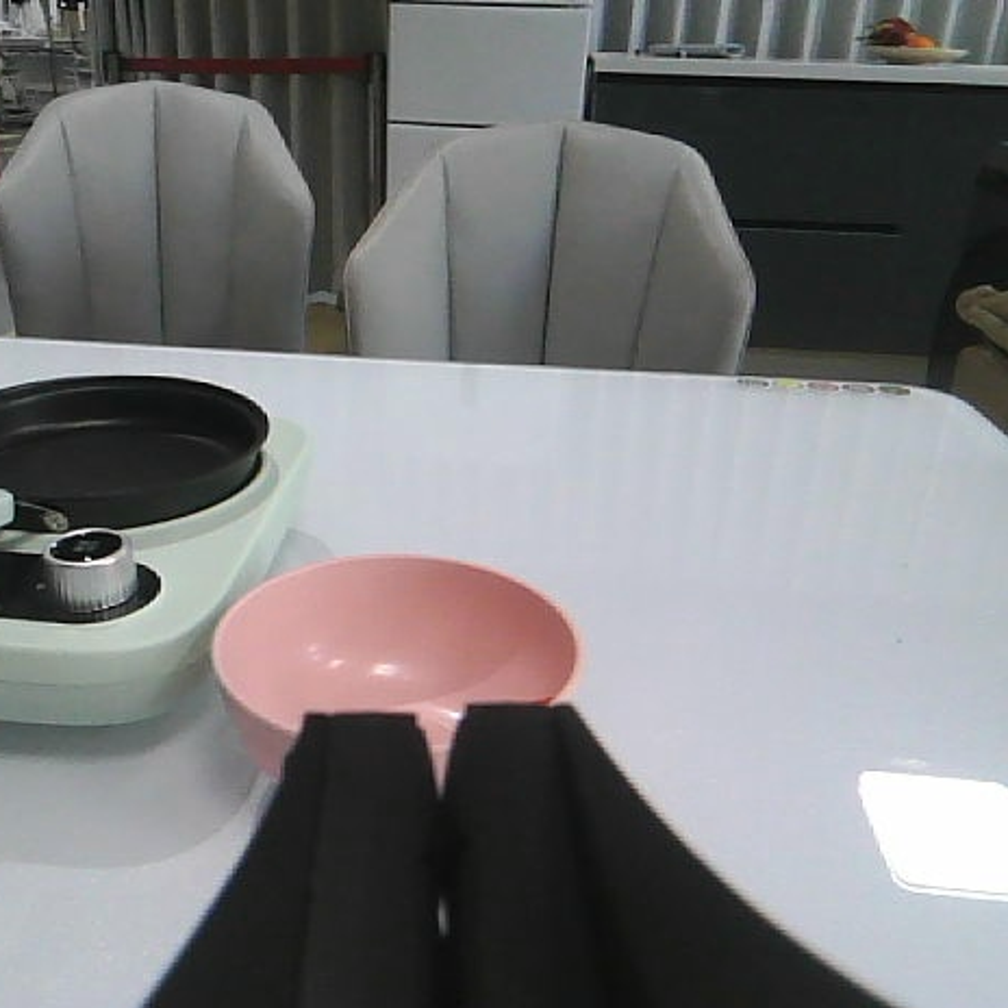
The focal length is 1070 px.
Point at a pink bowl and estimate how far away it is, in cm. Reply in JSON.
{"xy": [381, 631], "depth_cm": 43.9}
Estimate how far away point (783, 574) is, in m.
0.572
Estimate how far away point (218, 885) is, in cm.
35.6
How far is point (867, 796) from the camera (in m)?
0.408
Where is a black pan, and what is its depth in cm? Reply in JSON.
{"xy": [96, 450], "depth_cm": 55.2}
